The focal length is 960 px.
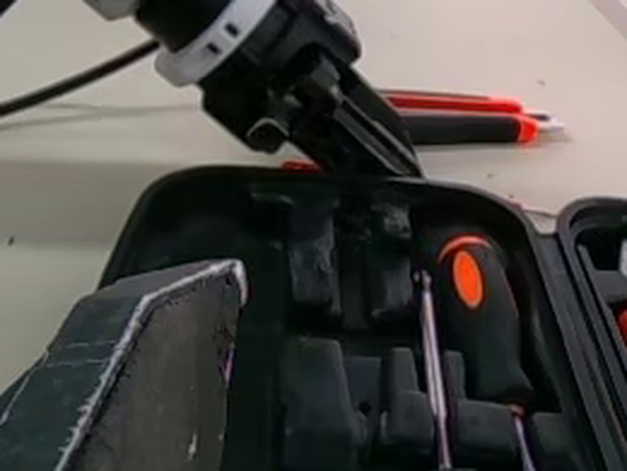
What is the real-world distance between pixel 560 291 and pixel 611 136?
205 mm

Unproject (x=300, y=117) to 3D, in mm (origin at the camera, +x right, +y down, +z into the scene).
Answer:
(-4, -45, 366)

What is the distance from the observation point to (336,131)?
0.374m

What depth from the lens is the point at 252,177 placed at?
347 mm

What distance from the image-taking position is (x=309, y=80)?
1.160ft

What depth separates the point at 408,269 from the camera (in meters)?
0.328

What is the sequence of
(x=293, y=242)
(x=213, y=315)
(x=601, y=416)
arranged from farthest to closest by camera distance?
(x=293, y=242) → (x=601, y=416) → (x=213, y=315)

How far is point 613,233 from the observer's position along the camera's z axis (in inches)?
14.36

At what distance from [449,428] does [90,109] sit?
248 mm

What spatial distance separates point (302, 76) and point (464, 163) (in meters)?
0.119

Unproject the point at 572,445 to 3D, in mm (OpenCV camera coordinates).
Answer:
(72, 58, 257)

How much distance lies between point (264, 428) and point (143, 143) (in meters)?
0.187

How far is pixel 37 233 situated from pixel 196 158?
81mm

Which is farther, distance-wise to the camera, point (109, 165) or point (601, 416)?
point (109, 165)

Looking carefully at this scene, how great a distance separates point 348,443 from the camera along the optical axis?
250 mm

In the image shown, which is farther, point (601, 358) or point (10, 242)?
point (10, 242)

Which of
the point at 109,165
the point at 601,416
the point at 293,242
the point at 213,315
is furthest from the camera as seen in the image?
the point at 109,165

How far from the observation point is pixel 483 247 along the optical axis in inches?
13.03

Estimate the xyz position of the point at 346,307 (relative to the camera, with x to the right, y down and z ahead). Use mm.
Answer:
(11, 23, 311)

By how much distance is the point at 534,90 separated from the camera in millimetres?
529

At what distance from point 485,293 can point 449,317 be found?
0.050 feet

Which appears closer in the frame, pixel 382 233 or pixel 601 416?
pixel 601 416

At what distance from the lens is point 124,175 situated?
0.399m
